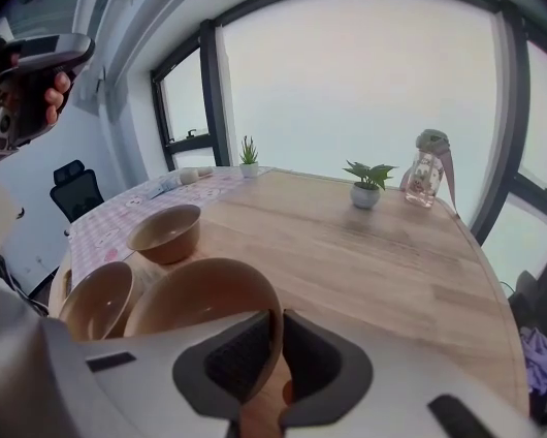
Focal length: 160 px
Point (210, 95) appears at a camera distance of 0.883 m.
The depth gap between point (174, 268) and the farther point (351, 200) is 0.143 m.
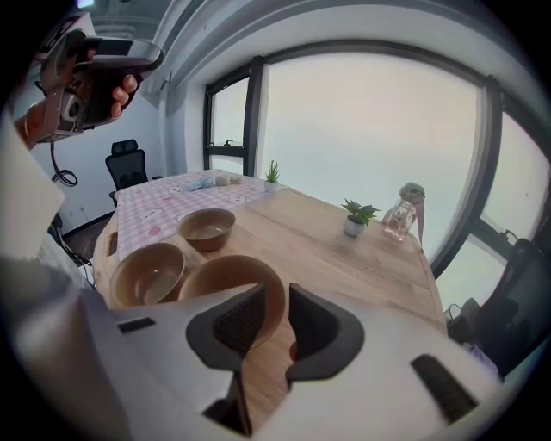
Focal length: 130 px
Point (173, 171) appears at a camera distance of 1.773 m.
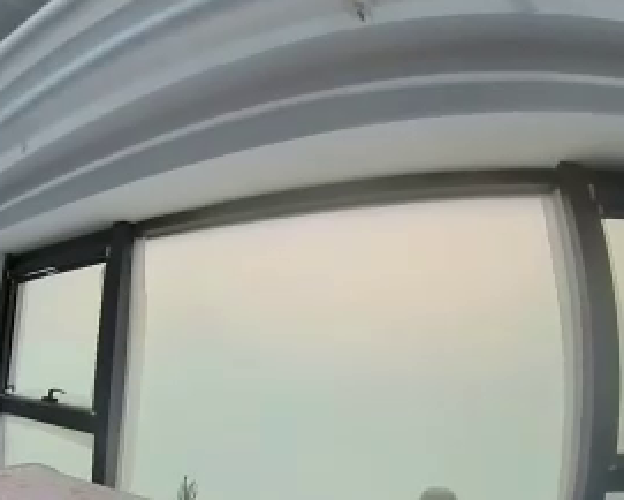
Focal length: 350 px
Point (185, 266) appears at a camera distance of 1.374 m.
